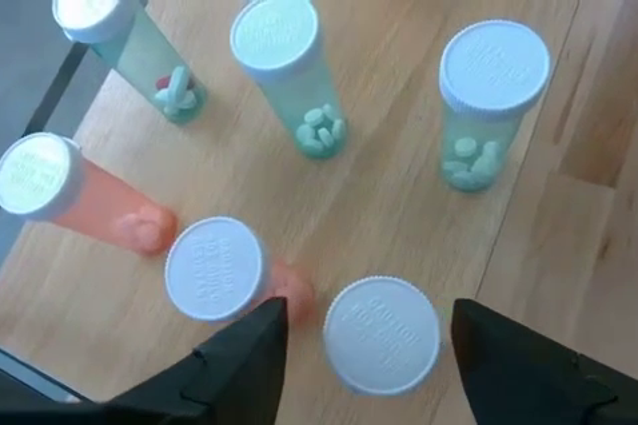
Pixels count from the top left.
Input: To slide the pink medicine bottle at (52, 187) away from the centre of the photo, which side of it should I push, left or right?
Output: right
Input: To shove the pink medicine bottle at (52, 187) toward the middle of the image, which side of it do you press on, right or left?
Output: left
